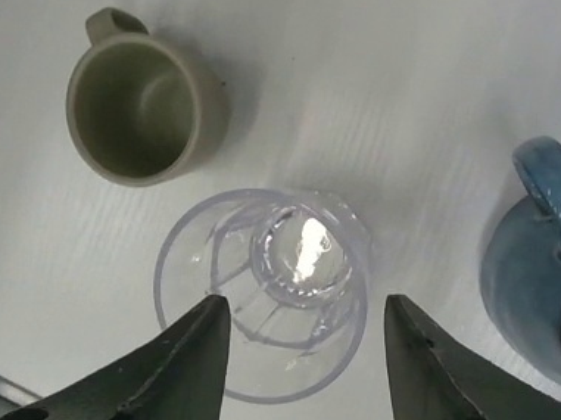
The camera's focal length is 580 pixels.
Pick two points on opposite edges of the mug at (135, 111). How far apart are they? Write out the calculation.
Real size ~ 6.8 cm
Edge pixels: (98, 173), (176, 44)
Apparent size = sqrt((176 - 98)**2 + (173 - 44)**2) = 151 px
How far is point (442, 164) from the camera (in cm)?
28.2
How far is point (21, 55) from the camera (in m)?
0.317
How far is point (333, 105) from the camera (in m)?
0.288
